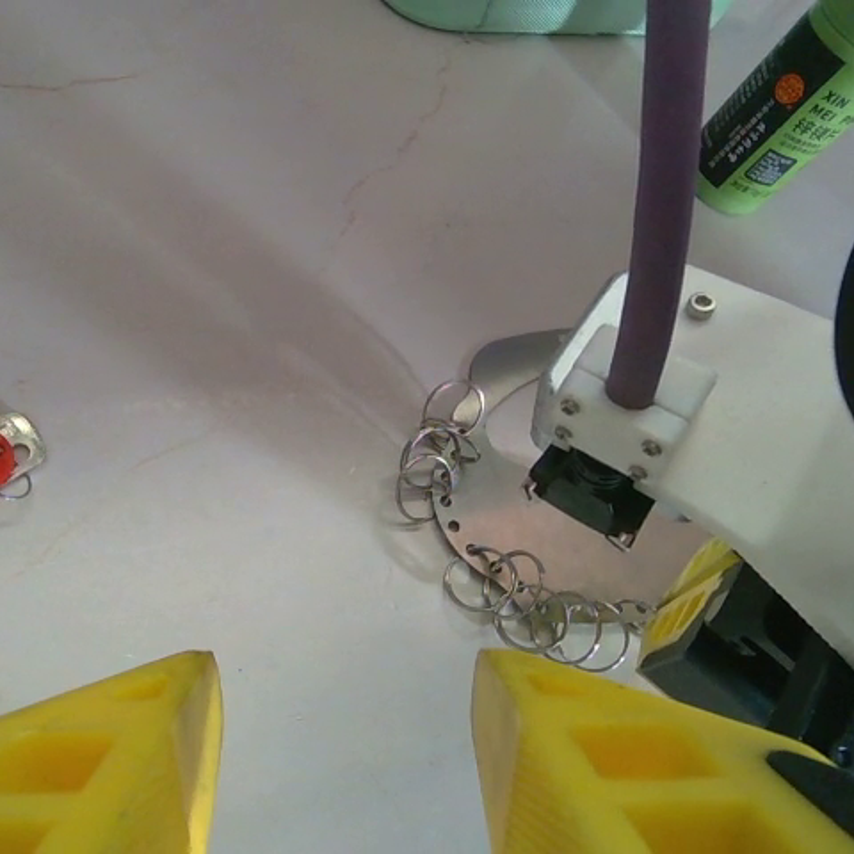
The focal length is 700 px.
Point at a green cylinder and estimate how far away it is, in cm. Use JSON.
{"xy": [838, 61], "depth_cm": 29.1}
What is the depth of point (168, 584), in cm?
20.1
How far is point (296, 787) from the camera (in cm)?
18.7
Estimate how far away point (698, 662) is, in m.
0.153
